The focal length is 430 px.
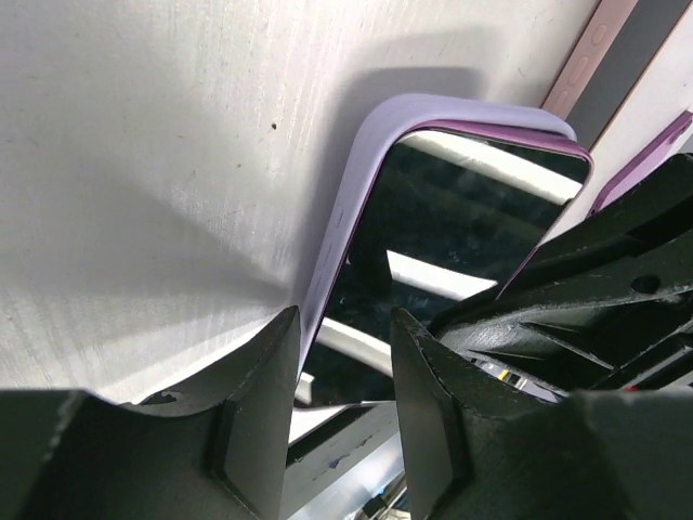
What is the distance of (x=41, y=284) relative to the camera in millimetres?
83

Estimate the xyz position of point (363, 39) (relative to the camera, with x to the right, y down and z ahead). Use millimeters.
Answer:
(3, -52, 96)

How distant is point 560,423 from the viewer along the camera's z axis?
37 millimetres

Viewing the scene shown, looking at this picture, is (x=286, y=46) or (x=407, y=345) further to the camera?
(x=407, y=345)

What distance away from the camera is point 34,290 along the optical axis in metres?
0.083

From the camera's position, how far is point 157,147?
0.081 metres

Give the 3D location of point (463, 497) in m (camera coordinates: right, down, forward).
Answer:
(0.017, 0.035, 0.064)

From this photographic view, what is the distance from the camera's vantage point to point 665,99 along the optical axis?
33.1 cm

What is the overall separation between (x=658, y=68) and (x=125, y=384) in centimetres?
33.7

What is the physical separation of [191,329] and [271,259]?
31 mm

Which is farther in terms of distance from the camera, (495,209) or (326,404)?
(326,404)

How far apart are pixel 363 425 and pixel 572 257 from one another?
234 millimetres

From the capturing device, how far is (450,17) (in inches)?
4.35

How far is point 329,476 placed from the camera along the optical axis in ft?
1.240

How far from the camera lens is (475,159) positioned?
0.114m

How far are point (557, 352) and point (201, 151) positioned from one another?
0.169 m

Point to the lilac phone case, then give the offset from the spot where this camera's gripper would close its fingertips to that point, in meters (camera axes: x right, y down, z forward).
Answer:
(343, 206), offset (0.000, -0.034, -0.027)

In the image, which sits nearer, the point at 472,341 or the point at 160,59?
the point at 160,59
